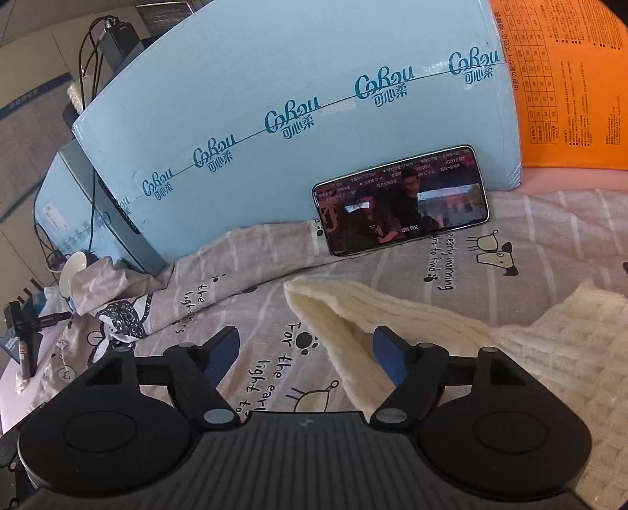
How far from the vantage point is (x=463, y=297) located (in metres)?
0.175

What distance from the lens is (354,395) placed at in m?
0.149

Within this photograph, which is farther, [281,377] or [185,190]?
[185,190]

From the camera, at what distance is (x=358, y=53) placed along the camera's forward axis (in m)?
0.189

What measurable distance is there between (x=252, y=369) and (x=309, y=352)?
4.7 cm

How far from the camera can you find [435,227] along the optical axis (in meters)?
0.245

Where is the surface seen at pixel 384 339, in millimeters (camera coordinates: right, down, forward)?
(33, 32, 113)

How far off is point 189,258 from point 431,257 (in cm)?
27.6

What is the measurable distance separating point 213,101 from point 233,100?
0.020 metres

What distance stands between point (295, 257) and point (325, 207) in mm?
58

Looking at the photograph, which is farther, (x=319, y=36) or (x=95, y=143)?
(x=95, y=143)

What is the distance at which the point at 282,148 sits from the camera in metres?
0.255

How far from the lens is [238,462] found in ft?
0.143

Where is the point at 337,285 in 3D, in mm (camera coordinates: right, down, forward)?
(22, 15, 190)

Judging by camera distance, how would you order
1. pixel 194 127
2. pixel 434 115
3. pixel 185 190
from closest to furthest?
pixel 434 115 → pixel 194 127 → pixel 185 190

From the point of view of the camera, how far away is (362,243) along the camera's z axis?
10.60 inches

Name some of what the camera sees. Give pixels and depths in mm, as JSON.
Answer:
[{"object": "cream sweater", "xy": [510, 345], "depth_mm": 134}, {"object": "phone", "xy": [400, 200], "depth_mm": 250}, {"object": "blue carton", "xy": [298, 117], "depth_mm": 233}]

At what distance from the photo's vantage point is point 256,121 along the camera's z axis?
240 millimetres
